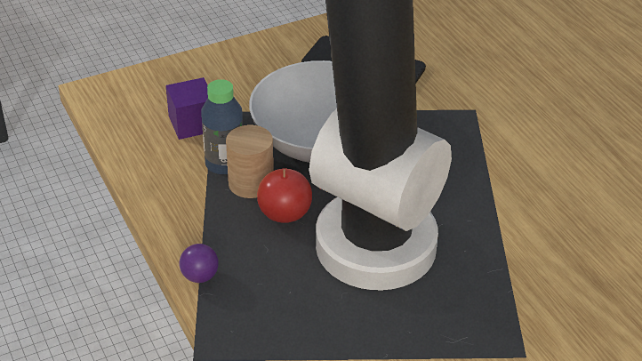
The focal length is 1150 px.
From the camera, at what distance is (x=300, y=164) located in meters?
1.412

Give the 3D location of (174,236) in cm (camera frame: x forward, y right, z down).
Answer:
(131.6, -16.8, 6.4)

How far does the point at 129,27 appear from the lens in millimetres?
2861

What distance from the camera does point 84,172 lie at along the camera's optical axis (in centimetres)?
244.5

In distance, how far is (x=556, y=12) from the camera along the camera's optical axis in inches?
65.85

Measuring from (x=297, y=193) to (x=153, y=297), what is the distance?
3.117 ft

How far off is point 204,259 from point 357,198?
0.592ft

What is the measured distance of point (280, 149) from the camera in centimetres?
137.5

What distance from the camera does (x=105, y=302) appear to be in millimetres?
2167

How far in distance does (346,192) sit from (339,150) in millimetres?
46

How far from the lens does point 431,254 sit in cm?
126.3

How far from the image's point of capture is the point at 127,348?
208.5cm

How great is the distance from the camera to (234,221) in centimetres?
133.5

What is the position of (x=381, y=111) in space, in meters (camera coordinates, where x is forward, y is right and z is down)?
(1.105, 0.058, -0.066)

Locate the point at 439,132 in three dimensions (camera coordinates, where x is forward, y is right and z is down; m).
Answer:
(1.461, 0.151, -0.060)

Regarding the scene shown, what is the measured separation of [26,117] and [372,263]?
5.071 feet

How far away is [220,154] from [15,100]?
1.392 metres
